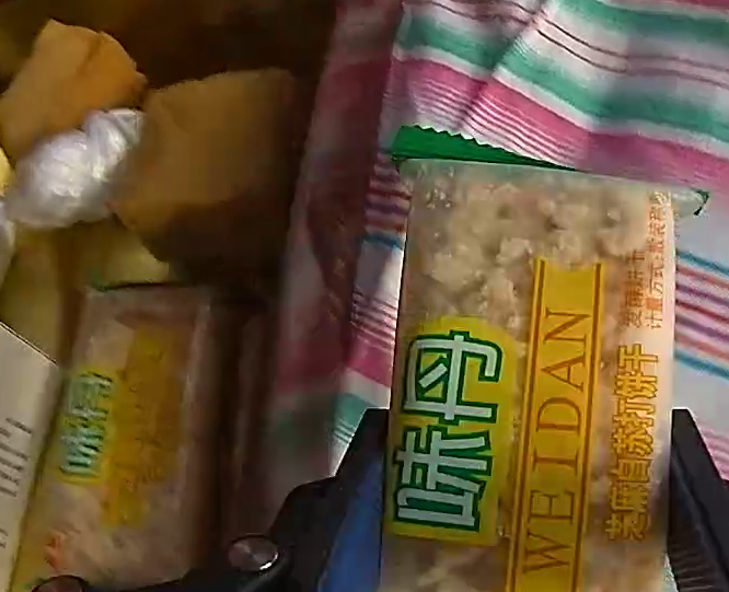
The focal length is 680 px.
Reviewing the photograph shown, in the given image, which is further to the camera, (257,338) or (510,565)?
(257,338)

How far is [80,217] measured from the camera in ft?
0.78

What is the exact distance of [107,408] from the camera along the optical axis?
0.19 meters

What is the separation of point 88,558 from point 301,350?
0.09 m

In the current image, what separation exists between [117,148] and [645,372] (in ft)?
0.67

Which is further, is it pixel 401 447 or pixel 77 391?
pixel 77 391

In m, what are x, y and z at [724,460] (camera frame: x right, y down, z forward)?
(0.092, 0.045, 0.154)

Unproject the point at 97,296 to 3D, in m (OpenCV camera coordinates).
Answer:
(-0.089, 0.001, 0.210)

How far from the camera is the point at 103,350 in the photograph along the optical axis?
0.651ft

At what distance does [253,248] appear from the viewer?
8.26 inches

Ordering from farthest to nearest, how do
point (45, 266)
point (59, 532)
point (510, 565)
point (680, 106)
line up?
1. point (45, 266)
2. point (680, 106)
3. point (59, 532)
4. point (510, 565)

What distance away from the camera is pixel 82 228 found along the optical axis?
26.1cm

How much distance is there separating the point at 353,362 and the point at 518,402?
97mm

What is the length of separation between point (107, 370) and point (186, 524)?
0.175 feet

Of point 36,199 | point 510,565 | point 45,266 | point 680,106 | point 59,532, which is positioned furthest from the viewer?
point 45,266

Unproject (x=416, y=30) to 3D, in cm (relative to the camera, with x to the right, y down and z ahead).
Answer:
(1.7, -10.2, 24.6)

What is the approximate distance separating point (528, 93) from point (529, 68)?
0.037 feet

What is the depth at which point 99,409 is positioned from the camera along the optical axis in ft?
0.62

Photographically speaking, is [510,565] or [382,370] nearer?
[510,565]

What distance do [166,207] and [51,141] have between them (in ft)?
0.25

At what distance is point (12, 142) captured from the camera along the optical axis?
0.878ft

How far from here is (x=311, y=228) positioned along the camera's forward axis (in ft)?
0.55

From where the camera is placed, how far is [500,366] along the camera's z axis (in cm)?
10.6
